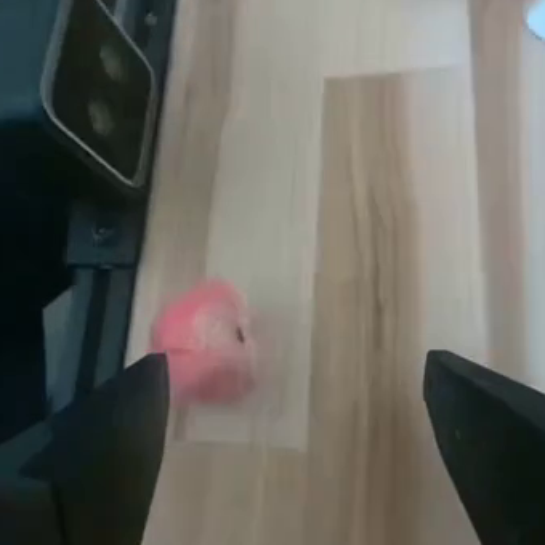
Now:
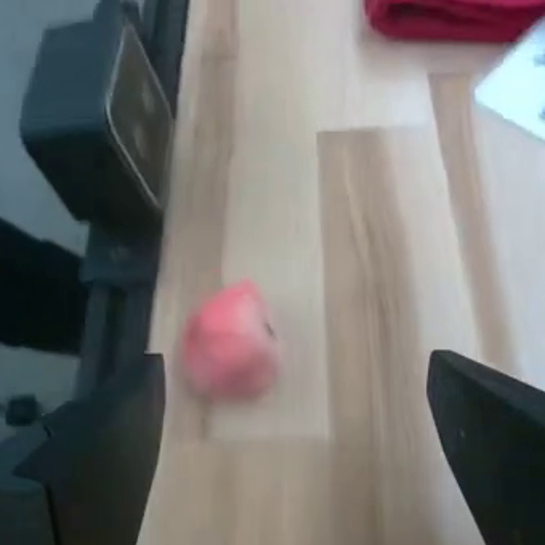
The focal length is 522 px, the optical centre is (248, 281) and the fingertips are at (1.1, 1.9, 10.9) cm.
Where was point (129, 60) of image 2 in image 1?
[81, 22]
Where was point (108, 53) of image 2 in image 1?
[50, 23]
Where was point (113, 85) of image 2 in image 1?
[51, 63]
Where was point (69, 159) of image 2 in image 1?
[14, 147]
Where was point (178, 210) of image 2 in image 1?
[165, 180]
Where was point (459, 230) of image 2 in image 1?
[482, 206]
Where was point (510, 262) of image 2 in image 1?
[542, 247]
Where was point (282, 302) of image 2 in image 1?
[268, 290]
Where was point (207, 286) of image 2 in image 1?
[190, 271]
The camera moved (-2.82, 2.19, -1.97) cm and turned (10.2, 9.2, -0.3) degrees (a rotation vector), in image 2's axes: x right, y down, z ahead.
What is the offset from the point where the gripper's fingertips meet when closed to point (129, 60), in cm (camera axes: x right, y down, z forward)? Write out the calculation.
Match in image 1: (81, 22)
Lens distortion: small
Corrected for the turn = (81, 22) rotated by (-10.2, -9.2, 0.3) degrees = (0, 116)
Disparity in x = 0 - 129 = -129 px
Pixels from centre = 0 - 248 = -248 px
Depth = (focal length × move right - pixels from centre × move ahead) / disparity = (522 × (-2.82) - (-248) × (-1.97)) / (-129) = (-1472.04 - 488.56) / (-129) = -1960.6 / (-129) = 15.2 cm
Right of the camera = (x - centre x) × depth / focal length = (129 - 248) × 15.2 / 522 = -3.5 cm
Down from the camera = (y - centre y) × depth / focal length = (60 - 281) × 15.2 / 522 = -6.4 cm
From the fingertips = (right, down, depth) - fingertips = (-3.5, -6.4, 15.2) - (1.1, 1.9, 10.9) = (-4.6, -8.3, 4.3) cm
Between the fingers? no
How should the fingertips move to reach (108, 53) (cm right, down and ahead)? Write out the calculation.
Match in image 1: (50, 23)
Lens distortion: small
Corrected for the turn = (50, 23) rotated by (-10.2, -9.2, 0.3) degrees = (-33, 115)
Disparity in x = -33 - 108 = -141 px
Pixels from centre = -33 - 248 = -281 px
Depth = (focal length × move right - pixels from centre × move ahead) / disparity = (522 × (-2.82) - (-281) × (-1.97)) / (-141) = (-1472.04 - 553.57) / (-141) = -2025.61 / (-141) = 14.4 cm
Right of the camera = (x - centre x) × depth / focal length = (108 - 248) × 14.4 / 522 = -3.9 cm
Down from the camera = (y - centre y) × depth / focal length = (53 - 281) × 14.4 / 522 = -6.3 cm
From the fingertips = (right, down, depth) - fingertips = (-3.9, -6.3, 14.4) - (1.1, 1.9, 10.9) = (-5.0, -8.2, 3.5) cm
Between the fingers? no
